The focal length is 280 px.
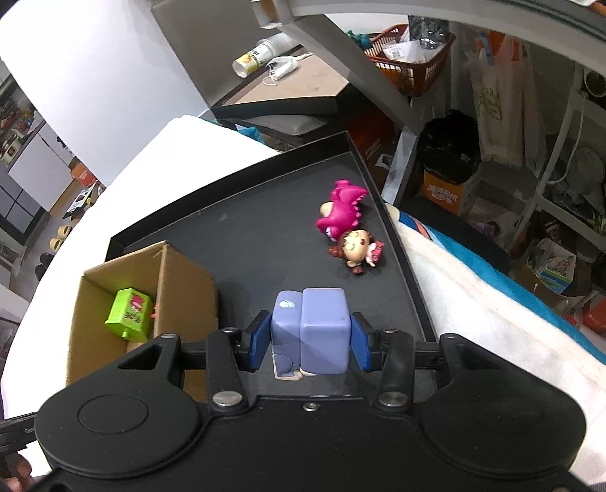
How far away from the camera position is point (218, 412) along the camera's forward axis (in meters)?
0.051

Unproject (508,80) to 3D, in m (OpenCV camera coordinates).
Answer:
(0.317, -0.273, 0.310)

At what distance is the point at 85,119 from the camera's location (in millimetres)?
976

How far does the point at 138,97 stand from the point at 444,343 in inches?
65.49

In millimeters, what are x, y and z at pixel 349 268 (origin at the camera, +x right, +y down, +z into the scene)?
(37, 18, 269)

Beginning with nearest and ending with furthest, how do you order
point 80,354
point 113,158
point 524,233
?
1. point 80,354
2. point 524,233
3. point 113,158

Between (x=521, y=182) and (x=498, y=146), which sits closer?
(x=498, y=146)

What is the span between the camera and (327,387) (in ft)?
0.725

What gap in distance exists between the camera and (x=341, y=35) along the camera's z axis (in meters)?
0.273

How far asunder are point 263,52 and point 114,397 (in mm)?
824

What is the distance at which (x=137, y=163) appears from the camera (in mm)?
563

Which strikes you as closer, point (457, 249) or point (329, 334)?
point (329, 334)

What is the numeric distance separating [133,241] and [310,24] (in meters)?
0.400

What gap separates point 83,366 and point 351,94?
20.91 inches

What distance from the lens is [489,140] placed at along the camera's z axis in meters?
0.427

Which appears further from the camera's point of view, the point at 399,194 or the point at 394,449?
the point at 399,194

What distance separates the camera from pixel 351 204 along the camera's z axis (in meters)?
0.272

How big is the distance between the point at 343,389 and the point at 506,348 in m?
0.144

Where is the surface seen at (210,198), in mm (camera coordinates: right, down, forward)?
(-136, -69, 358)

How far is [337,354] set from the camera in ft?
0.405

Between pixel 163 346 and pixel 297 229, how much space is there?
0.776 ft

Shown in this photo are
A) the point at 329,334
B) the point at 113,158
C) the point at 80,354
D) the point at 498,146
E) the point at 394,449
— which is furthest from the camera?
the point at 113,158

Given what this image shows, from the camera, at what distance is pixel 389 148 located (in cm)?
68.0
